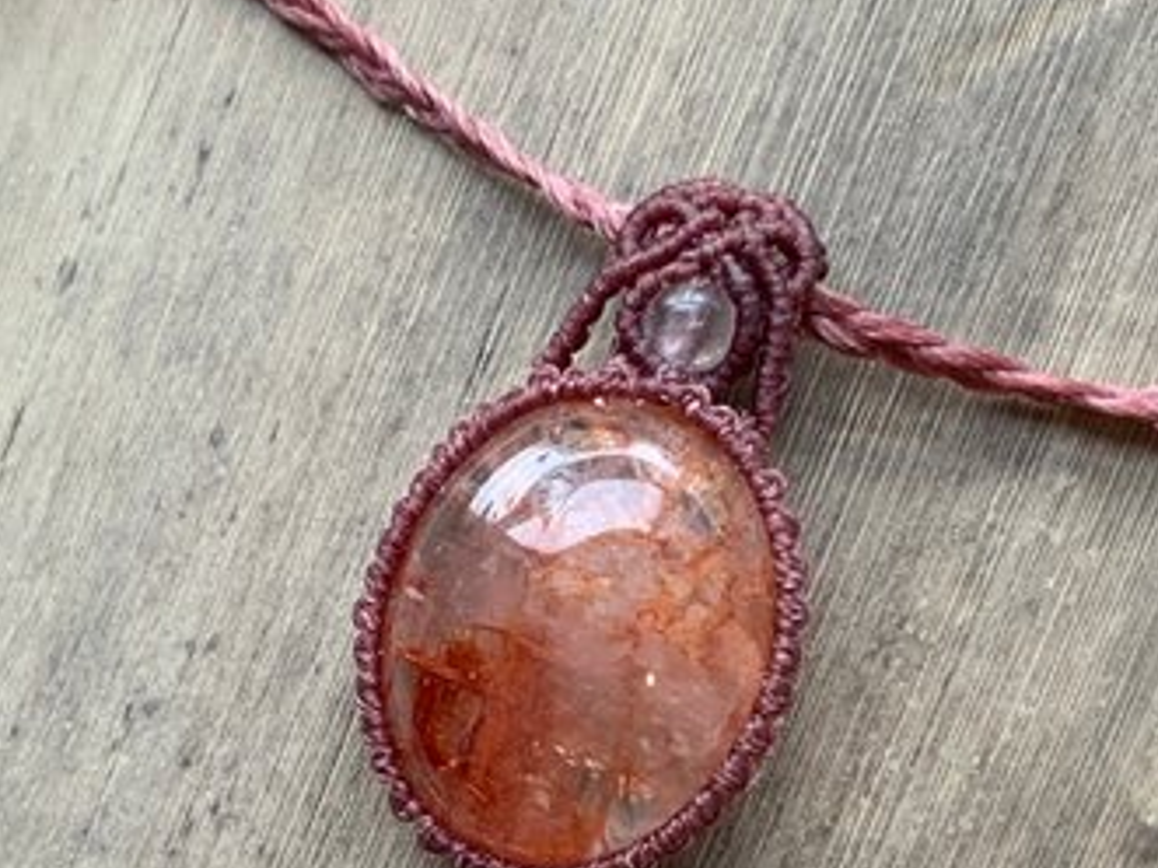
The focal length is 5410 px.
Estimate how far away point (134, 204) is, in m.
0.227
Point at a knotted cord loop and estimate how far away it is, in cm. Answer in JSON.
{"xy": [722, 257], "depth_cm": 21.7}
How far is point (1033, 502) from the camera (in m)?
0.220
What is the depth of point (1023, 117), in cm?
22.0
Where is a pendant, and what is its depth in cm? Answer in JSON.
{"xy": [603, 572], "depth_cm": 21.4}
